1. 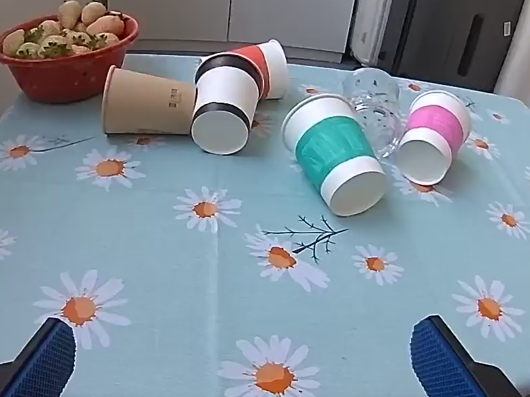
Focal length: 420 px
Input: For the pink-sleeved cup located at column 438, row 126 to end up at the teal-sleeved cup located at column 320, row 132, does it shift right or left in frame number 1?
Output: Left.
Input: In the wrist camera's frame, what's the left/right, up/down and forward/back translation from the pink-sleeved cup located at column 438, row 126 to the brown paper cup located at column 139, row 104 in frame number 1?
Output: Left: 11.6 inches, up: 0.7 inches and forward: 0.0 inches.
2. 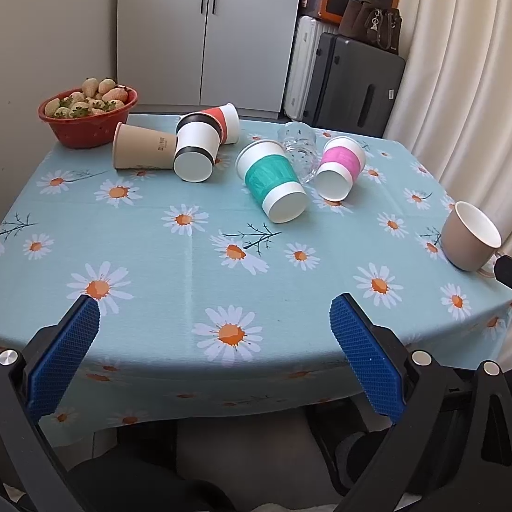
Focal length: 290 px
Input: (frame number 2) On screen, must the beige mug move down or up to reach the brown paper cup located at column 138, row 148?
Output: Up.
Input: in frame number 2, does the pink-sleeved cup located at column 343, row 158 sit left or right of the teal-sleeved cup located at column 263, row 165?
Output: Right.
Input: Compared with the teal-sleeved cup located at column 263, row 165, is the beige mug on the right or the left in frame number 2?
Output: Right.
